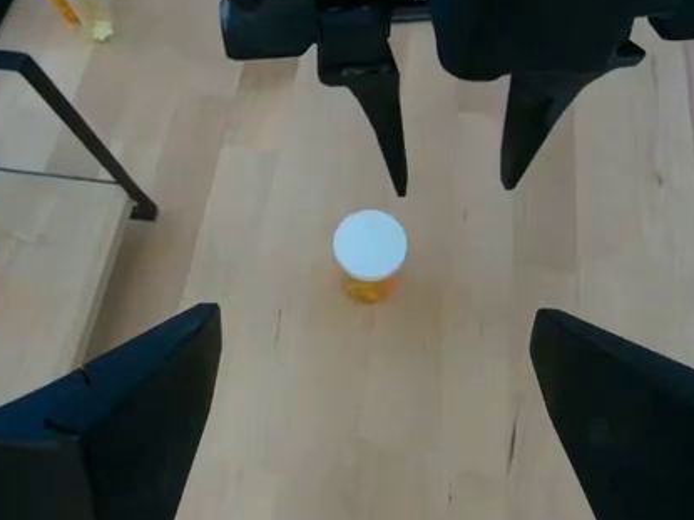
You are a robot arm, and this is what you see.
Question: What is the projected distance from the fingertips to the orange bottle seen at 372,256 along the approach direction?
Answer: The axial distance from the jaws to the orange bottle seen at 372,256 is 21.0 centimeters.

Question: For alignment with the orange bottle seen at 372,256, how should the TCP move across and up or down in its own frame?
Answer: Aligning the claw with the orange bottle seen at 372,256 in the gripper frame takes 1.5 centimeters to the right and 6.6 centimeters down.

